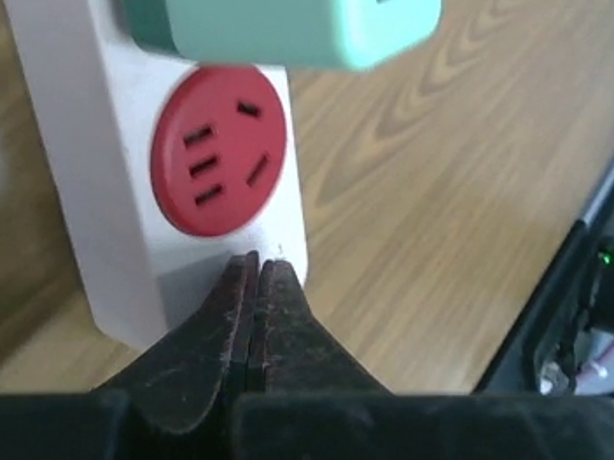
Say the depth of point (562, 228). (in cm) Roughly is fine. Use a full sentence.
Point (562, 228) is at a depth of 43cm.

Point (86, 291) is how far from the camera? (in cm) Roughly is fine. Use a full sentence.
Measured from the camera, point (86, 291) is 15cm away.

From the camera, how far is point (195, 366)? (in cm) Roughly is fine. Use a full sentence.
Point (195, 366) sits 9cm from the camera.

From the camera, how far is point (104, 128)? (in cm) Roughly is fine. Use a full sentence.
Looking through the camera, point (104, 128) is about 12cm away.

